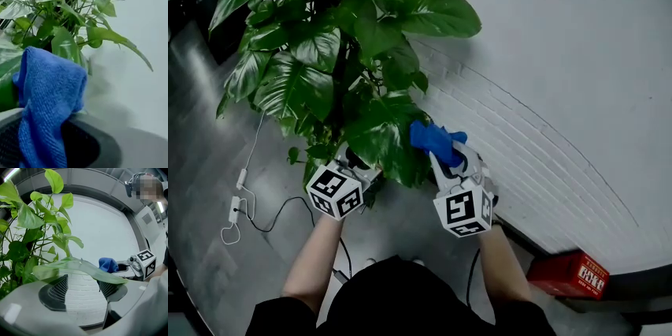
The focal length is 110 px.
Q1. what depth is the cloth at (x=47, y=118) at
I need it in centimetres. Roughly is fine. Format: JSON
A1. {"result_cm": 8}

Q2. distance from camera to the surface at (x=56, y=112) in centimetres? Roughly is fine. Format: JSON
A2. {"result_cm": 8}

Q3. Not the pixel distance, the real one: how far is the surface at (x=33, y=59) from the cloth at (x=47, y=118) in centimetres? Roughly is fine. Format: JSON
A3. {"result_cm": 5}

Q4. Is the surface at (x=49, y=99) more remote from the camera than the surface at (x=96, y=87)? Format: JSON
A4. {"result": false}

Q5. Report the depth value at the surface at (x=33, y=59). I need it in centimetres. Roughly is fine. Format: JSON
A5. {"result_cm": 9}

